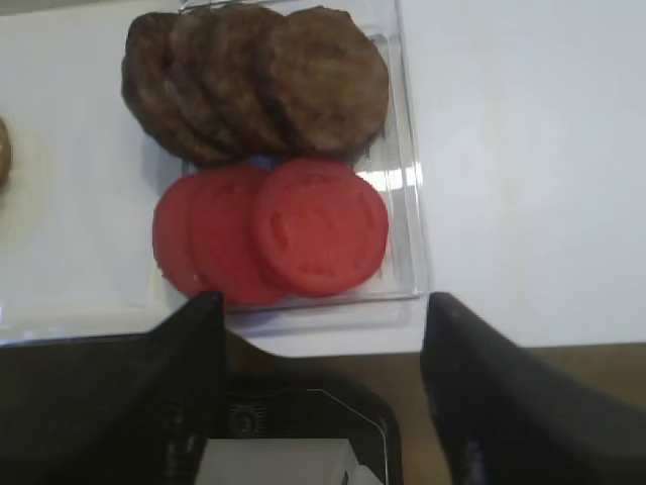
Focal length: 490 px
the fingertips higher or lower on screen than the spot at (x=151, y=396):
Higher.
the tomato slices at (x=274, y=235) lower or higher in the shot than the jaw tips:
Higher.
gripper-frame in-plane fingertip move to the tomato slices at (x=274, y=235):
1.1 inches to the left; 1.4 inches down.
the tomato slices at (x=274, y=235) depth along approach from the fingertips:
5.8 inches.
